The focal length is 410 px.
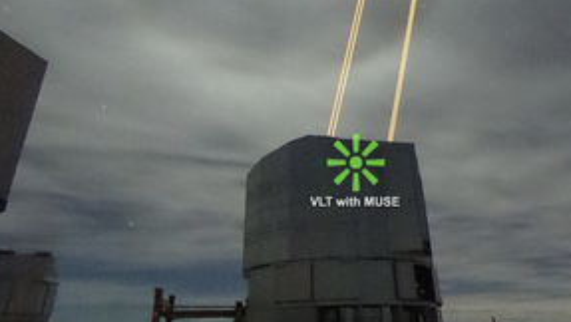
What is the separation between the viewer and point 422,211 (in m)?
42.3

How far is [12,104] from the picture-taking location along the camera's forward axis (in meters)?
32.7

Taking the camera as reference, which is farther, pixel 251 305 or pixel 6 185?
pixel 251 305

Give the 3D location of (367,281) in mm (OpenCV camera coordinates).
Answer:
(8601, 11132, 39589)

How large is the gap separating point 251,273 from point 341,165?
14993 mm

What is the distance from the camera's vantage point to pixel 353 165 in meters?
44.6

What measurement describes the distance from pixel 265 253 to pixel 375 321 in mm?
12877

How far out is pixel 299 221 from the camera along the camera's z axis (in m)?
43.3

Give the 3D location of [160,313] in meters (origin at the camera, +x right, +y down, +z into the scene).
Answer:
(-10.57, 14.36, 46.99)

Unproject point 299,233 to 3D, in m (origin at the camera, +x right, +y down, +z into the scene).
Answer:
(2.51, 6.92, 42.79)

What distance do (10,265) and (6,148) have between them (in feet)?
141

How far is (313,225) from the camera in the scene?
4269 cm

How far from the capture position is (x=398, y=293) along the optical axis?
129 feet

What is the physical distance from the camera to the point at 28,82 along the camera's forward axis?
33.8 m

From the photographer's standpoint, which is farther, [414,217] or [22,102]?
[414,217]

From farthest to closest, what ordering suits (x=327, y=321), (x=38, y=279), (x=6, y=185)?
(x=38, y=279), (x=327, y=321), (x=6, y=185)

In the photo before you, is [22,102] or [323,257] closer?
[22,102]

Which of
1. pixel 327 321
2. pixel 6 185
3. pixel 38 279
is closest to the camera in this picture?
pixel 6 185

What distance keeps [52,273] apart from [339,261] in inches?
1852

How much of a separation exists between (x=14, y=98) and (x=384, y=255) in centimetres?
3158

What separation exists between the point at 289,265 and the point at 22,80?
85.6ft

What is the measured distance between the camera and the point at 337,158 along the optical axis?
44980 millimetres

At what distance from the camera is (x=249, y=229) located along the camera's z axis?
4983 cm
